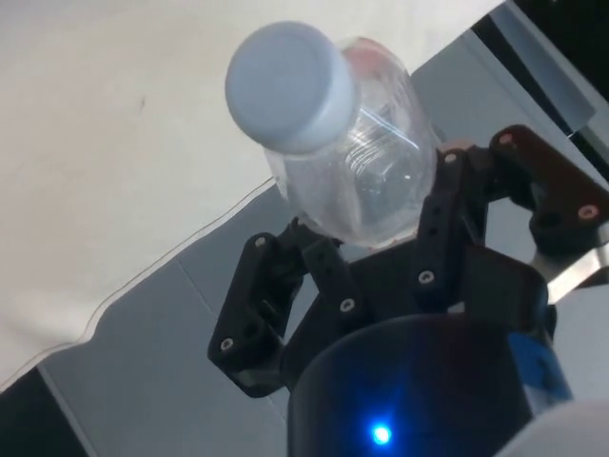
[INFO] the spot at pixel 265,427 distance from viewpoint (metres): 1.27
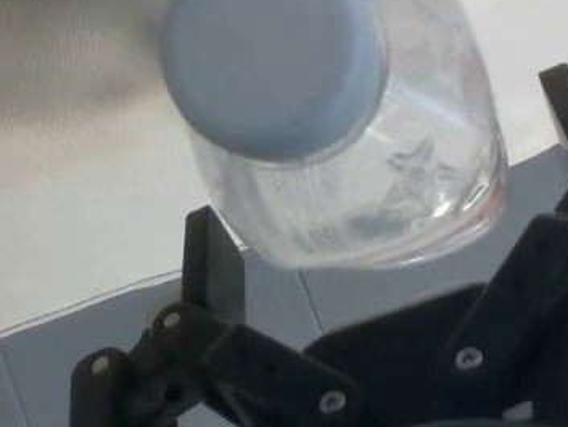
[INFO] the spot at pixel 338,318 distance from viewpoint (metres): 1.27
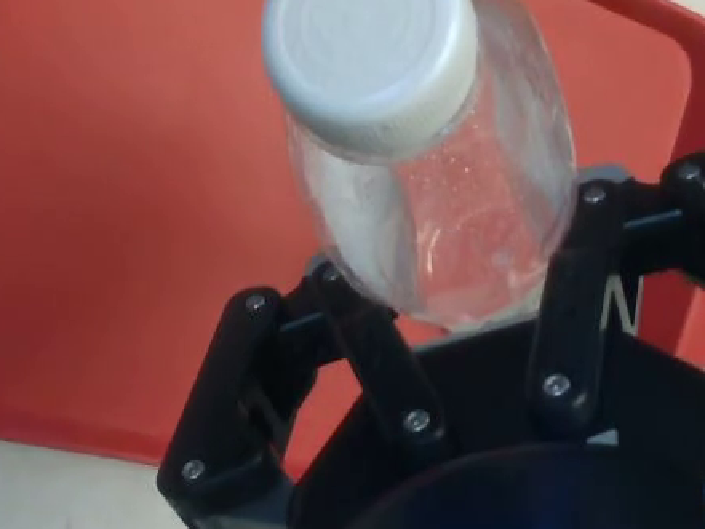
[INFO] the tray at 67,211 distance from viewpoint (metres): 0.39
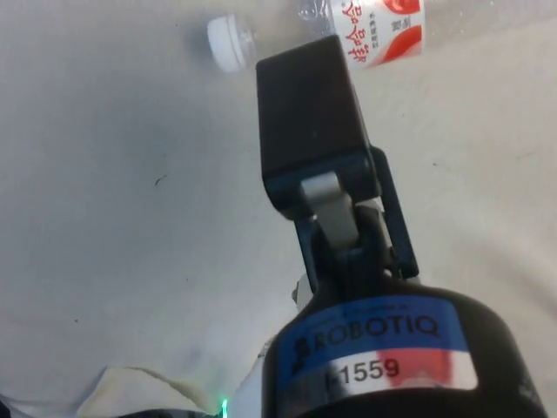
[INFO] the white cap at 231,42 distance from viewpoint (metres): 0.31
